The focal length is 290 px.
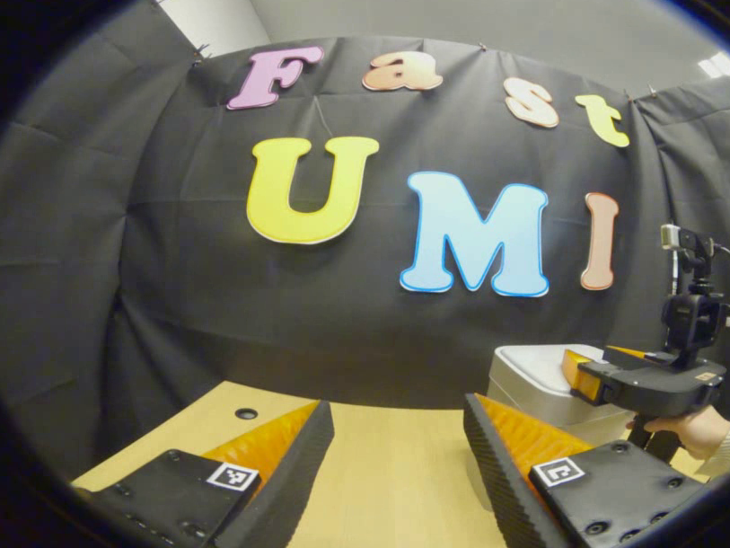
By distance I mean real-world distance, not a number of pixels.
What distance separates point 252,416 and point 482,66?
4.959ft

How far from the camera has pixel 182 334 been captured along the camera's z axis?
78.0cm

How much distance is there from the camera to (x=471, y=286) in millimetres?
731

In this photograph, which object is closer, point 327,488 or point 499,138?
point 327,488

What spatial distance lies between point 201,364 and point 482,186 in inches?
41.89

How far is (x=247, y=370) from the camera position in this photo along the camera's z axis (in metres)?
0.774

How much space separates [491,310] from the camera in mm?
729

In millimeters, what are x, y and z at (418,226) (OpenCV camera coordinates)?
(139, -140, 729)

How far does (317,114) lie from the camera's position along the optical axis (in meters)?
0.773

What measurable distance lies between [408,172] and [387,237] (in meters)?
0.217

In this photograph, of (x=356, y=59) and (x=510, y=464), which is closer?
(x=510, y=464)

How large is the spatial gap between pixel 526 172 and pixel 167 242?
1.170m

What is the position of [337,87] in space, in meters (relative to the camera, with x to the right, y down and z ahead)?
(-0.111, -0.707, 0.775)

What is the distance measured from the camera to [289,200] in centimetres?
75.9

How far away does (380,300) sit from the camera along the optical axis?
2.460 feet

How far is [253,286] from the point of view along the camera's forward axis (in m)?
0.760

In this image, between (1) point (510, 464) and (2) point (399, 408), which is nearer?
(1) point (510, 464)

